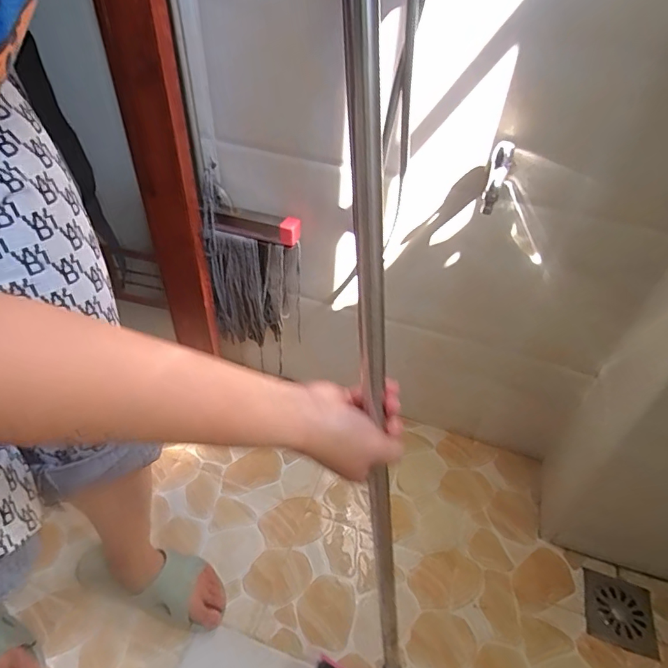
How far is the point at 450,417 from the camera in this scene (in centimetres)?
104.1

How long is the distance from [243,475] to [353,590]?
12.29 inches

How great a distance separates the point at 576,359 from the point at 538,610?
1.491 ft

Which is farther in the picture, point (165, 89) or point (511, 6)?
point (165, 89)

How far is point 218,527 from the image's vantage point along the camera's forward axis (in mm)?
889

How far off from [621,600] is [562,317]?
20.75 inches

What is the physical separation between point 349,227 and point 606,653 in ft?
2.779

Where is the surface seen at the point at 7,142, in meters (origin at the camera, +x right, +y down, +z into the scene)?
(-0.273, -0.160, 0.386)

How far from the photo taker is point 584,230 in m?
0.693

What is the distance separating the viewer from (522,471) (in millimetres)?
1017

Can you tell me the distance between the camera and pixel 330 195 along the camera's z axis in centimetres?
79.4

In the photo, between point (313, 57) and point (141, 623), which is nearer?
point (313, 57)

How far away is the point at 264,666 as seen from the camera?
0.732 meters

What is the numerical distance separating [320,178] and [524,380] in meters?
0.564

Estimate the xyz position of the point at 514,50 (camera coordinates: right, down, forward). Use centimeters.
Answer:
(22.4, -35.2, 57.3)

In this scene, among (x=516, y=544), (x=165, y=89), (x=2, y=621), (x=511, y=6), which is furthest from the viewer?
(x=516, y=544)

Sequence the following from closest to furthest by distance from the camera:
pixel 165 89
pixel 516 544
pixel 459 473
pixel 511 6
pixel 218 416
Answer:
pixel 218 416, pixel 511 6, pixel 165 89, pixel 516 544, pixel 459 473

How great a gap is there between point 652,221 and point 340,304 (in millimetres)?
533

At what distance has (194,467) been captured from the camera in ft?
3.200

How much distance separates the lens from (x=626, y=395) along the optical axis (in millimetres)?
814

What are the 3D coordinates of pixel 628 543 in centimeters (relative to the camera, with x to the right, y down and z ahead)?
(51.3, 36.5, 80.5)

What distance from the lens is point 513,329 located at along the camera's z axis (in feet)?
2.853

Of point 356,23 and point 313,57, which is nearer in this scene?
point 356,23
